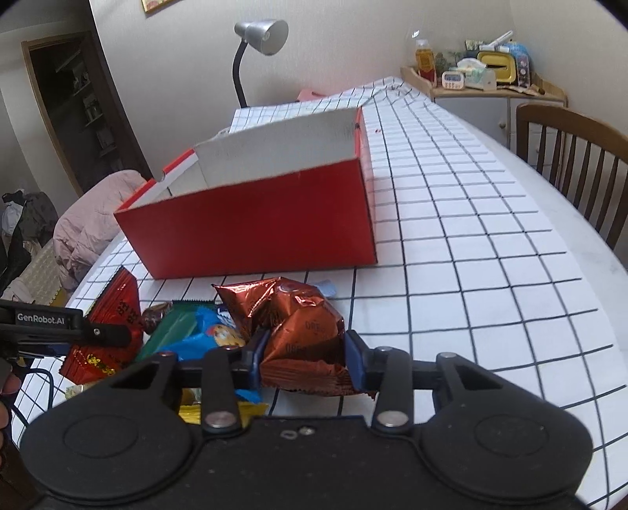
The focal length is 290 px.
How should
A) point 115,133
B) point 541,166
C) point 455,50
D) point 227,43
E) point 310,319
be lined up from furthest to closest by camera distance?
point 115,133
point 227,43
point 455,50
point 541,166
point 310,319

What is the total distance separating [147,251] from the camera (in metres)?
0.308

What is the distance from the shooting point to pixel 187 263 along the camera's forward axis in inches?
12.29

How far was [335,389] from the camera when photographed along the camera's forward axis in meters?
0.131

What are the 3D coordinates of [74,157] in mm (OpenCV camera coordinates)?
(-2682, -1253, 2355)

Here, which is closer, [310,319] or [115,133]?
[310,319]

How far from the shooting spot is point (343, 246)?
0.260 meters

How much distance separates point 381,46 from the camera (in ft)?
2.899

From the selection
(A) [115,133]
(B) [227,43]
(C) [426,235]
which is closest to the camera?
(C) [426,235]

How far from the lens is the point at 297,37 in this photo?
0.892 metres

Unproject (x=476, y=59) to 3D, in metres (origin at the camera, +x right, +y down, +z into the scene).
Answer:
(0.625, -0.775, 0.746)

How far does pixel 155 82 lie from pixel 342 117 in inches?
45.09

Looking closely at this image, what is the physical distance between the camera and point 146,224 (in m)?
0.276

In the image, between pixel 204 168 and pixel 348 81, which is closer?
pixel 204 168

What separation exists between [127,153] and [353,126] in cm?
285.2

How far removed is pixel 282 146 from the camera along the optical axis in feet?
1.341

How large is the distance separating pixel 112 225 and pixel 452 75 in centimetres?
130.3

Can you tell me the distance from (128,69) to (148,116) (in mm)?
277

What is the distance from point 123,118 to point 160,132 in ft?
5.428

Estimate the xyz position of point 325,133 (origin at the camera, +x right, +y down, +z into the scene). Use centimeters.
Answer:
(2.3, -19.0, 38.6)

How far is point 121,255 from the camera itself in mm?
439

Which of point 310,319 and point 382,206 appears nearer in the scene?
point 310,319

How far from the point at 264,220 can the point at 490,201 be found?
10.57 inches
